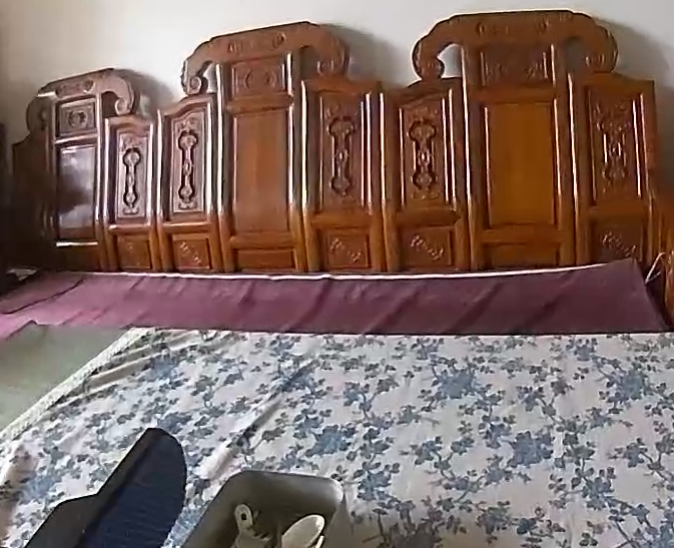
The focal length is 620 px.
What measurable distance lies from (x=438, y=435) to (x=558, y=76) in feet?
3.545

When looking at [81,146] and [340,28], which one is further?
[81,146]

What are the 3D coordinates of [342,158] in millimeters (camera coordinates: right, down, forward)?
(10, -307, 1634)

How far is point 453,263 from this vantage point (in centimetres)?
156.2

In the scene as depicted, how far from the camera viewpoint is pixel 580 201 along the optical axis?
4.704 feet

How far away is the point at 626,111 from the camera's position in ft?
4.495

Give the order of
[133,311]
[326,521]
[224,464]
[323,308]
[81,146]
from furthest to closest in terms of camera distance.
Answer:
[81,146]
[133,311]
[323,308]
[224,464]
[326,521]

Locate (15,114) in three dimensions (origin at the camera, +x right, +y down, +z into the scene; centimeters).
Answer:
(-125.3, -59.0, 208.4)

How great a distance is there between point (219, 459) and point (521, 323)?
2.324 ft

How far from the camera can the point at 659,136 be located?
1367mm

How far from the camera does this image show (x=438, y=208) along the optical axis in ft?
5.113

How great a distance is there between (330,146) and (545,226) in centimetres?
60.5

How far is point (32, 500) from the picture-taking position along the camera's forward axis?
0.649 m

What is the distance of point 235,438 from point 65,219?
155.4cm

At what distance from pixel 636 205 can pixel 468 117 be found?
1.579 feet

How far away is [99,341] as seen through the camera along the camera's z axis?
1.090 m

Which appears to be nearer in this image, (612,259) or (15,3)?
(612,259)

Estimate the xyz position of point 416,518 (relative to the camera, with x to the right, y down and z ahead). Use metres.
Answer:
(0.072, 0.239, 0.567)

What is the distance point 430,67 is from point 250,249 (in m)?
0.706

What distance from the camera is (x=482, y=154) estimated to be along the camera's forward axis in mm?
1506

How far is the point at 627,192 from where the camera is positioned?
54.80 inches

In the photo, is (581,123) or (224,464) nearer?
(224,464)

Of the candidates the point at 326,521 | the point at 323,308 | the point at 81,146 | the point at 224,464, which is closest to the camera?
the point at 326,521
